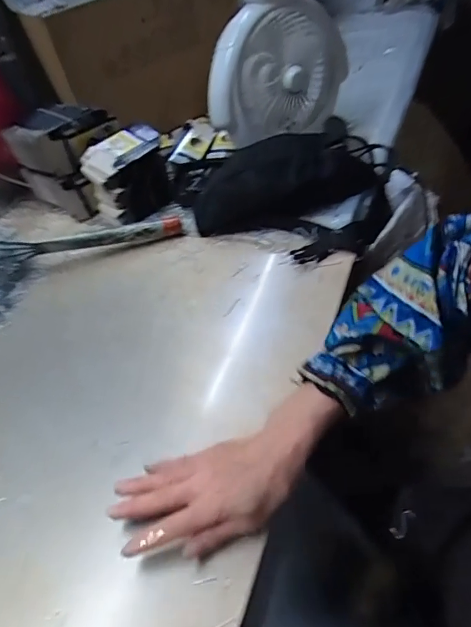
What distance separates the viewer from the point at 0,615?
0.365 metres

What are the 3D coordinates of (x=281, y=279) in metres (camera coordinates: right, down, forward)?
(0.061, -0.045, 0.576)

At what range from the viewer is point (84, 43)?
75.3 cm

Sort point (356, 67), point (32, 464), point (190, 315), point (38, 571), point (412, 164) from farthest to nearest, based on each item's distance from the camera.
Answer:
1. point (412, 164)
2. point (356, 67)
3. point (190, 315)
4. point (32, 464)
5. point (38, 571)

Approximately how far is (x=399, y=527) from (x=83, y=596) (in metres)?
0.367

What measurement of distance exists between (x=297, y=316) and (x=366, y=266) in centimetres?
17.0

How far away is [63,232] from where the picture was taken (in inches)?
29.61

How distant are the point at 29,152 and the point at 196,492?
586mm

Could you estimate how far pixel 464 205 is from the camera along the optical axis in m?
1.293

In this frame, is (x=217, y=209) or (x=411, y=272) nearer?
(x=411, y=272)

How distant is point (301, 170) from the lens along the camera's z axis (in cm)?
59.4

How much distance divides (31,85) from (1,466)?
612 mm

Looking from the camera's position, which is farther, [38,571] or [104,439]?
[104,439]

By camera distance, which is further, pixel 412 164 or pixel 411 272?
pixel 412 164

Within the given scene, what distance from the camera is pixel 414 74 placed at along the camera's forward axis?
39.46 inches

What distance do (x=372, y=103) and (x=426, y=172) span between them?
1.112 ft

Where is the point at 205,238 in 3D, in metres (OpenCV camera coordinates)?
(-0.044, -0.112, 0.654)

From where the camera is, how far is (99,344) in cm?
53.1

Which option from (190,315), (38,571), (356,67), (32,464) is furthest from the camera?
(356,67)

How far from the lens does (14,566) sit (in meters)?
0.386

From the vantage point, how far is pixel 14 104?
706mm

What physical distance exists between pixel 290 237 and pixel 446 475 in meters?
0.807

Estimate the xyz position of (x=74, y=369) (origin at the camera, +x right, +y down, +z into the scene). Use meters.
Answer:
(-0.187, 0.065, 0.510)
